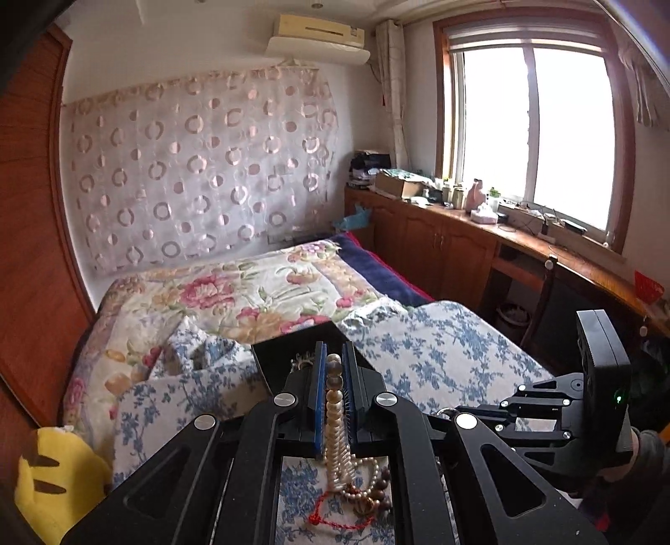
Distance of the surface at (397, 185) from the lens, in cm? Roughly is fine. 174 cm
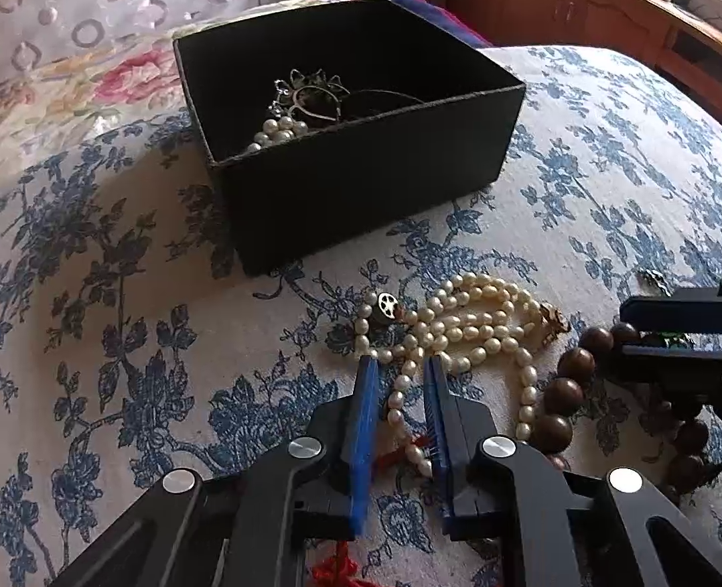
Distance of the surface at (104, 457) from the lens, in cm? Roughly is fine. 12 cm
